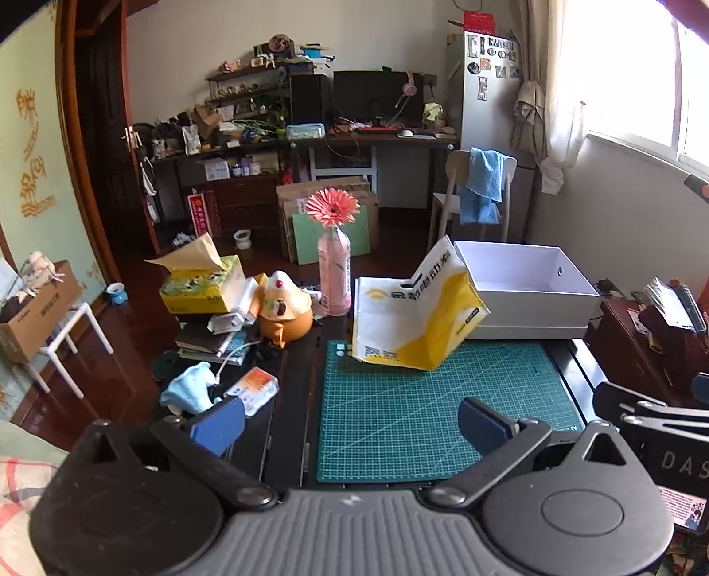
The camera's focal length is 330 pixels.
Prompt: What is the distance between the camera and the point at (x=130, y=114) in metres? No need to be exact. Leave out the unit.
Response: 1.5

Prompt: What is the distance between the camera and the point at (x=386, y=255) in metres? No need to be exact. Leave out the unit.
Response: 2.0

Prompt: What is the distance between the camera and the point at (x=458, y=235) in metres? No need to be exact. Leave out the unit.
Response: 1.8

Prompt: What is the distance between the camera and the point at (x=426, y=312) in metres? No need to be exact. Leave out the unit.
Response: 0.7

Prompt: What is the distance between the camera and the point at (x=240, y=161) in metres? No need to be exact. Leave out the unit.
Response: 1.9

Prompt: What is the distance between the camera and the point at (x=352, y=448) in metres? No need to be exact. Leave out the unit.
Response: 0.5

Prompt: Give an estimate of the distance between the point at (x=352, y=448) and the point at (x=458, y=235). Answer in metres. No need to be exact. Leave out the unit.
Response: 1.7

